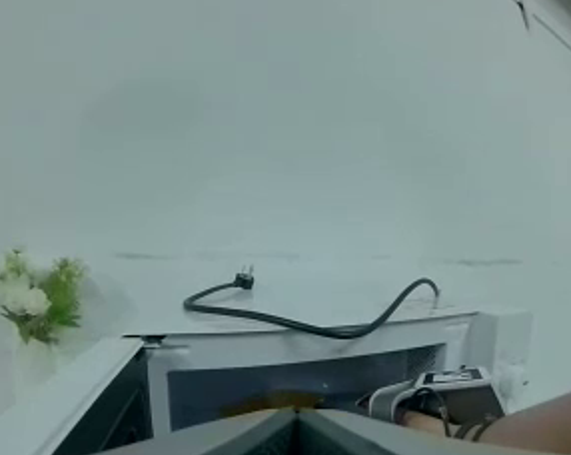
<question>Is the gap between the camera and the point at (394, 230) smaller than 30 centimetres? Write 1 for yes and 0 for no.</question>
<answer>0</answer>
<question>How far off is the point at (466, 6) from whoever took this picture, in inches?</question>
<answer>Approximately 33.8 inches.</answer>
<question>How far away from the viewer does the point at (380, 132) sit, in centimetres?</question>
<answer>Approximately 66.3 centimetres.</answer>
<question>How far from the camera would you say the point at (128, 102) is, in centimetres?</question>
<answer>Approximately 51.9 centimetres.</answer>
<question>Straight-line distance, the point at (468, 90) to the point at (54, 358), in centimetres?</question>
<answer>Approximately 118.4 centimetres.</answer>
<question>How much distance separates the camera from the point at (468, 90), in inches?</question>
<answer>Approximately 30.8 inches.</answer>
